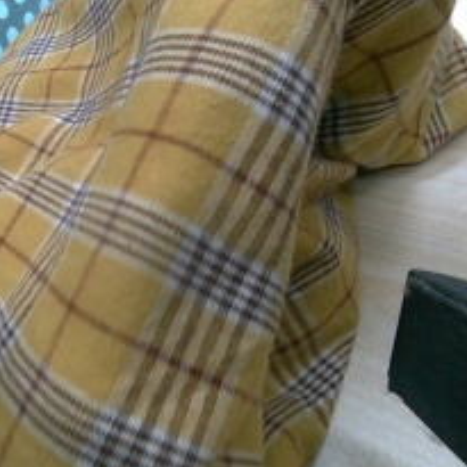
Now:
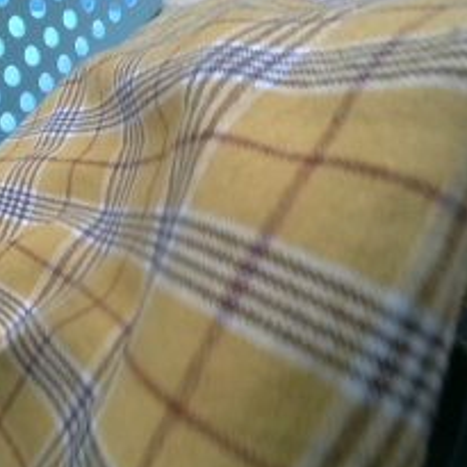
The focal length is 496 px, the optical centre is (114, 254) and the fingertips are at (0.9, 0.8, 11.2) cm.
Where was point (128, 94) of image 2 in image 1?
[102, 4]
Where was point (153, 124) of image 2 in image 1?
[123, 20]
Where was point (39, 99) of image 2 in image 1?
[20, 31]
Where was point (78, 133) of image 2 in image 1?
[54, 52]
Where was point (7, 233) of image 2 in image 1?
out of view
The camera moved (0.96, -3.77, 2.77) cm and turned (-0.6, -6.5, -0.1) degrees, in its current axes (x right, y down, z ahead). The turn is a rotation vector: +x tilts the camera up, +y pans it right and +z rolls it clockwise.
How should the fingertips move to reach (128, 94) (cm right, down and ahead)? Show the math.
Match in image 1: (102, 4)
Lens distortion: small
With the camera's turn undone = (102, 4) rotated by (0.6, 6.5, 0.1) degrees = (159, -3)
Disparity in y = -3 − 94 = -97 px
Pixels from centre = -3 − 254 = -257 px
Depth = (focal length × move down − pixels from centre × move ahead) ÷ disparity = (496 × (-3.77) − (-257) × 2.77) ÷ (-97) = (-1869.92 − (-711.89)) ÷ (-97) = -1158.03 ÷ (-97) = 11.9 cm
Right of the camera = (x − centre x) × depth ÷ focal length = (128 − 114) × 11.9 ÷ 496 = 0.3 cm
Down from the camera = (y − centre y) × depth ÷ focal length = (94 − 254) × 11.9 ÷ 496 = -3.8 cm
Offset = (right, down, depth) − fingertips = (0.3, -3.8, 11.9) − (0.9, 0.8, 11.2) = (-0.6, -4.6, 0.7) cm
Between the fingers? no
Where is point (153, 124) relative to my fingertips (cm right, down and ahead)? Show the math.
Match in image 1: (123, 20)
Lens distortion: small
With the camera's turn undone = (123, 20) rotated by (0.6, 6.5, 0.1) degrees = (180, 12)
Disparity in y = 12 − 124 = -112 px
Pixels from centre = 12 − 254 = -242 px
Depth = (focal length × move down − pixels from centre × move ahead) ÷ disparity = (496 × (-3.77) − (-242) × 2.77) ÷ (-112) = (-1869.92 − (-670.34)) ÷ (-112) = -1199.58 ÷ (-112) = 10.7 cm
Right of the camera = (x − centre x) × depth ÷ focal length = (153 − 114) × 10.7 ÷ 496 = 0.8 cm
Down from the camera = (y − centre y) × depth ÷ focal length = (124 − 254) × 10.7 ÷ 496 = -2.8 cm
Offset = (right, down, depth) − fingertips = (0.8, -2.8, 10.7) − (0.9, 0.8, 11.2) = (-0.1, -3.6, -0.5) cm
Between the fingers? no
